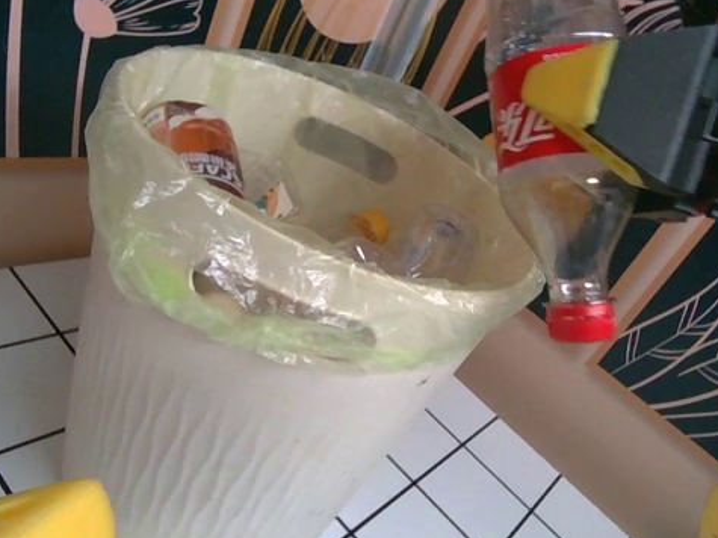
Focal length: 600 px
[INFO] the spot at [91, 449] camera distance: 37.5 centimetres
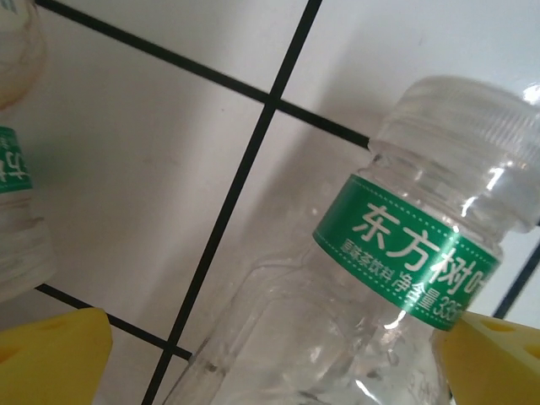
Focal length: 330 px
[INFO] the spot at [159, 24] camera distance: 10.9 centimetres
